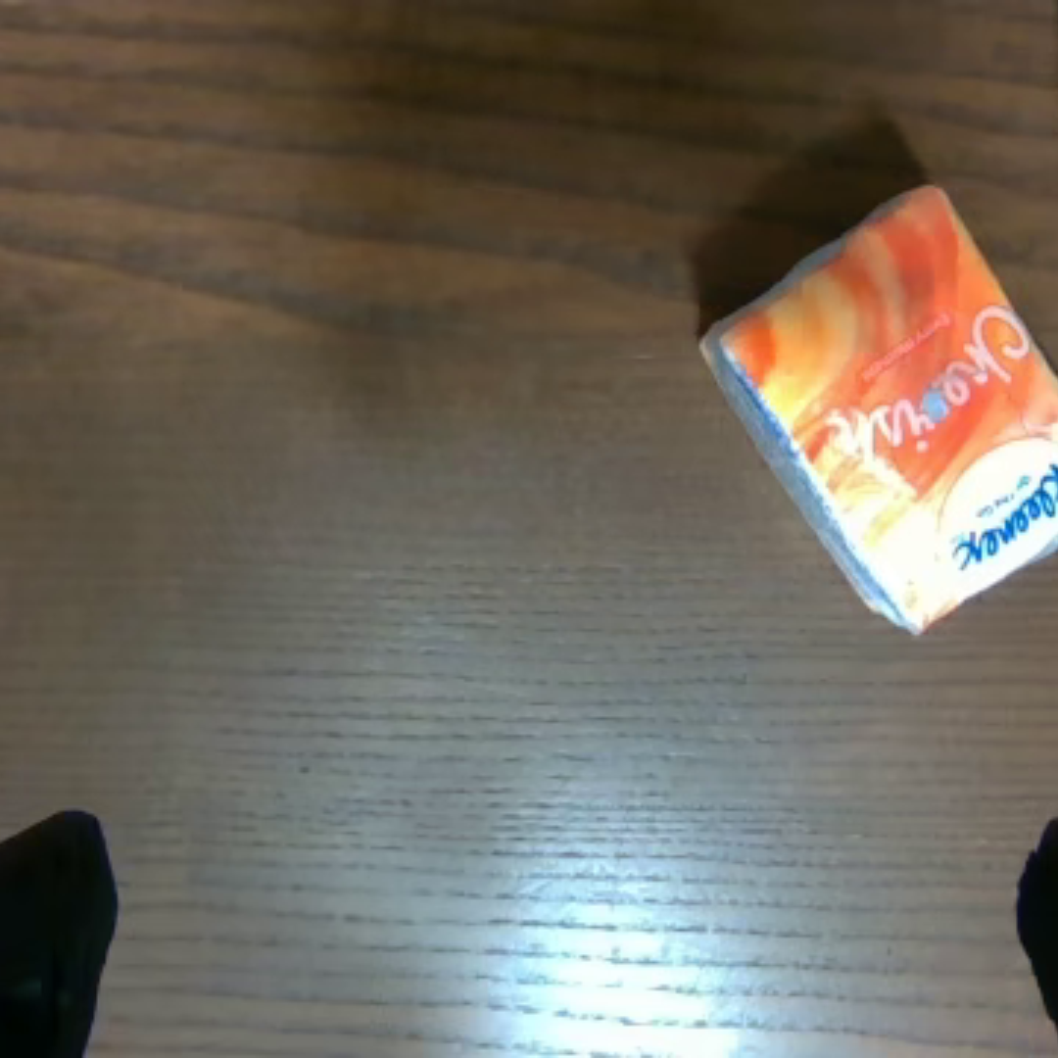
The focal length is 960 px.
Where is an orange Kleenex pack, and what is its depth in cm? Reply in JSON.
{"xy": [947, 468], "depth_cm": 18.1}
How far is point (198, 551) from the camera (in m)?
0.212
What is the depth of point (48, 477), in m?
0.209
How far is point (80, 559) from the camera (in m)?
0.212
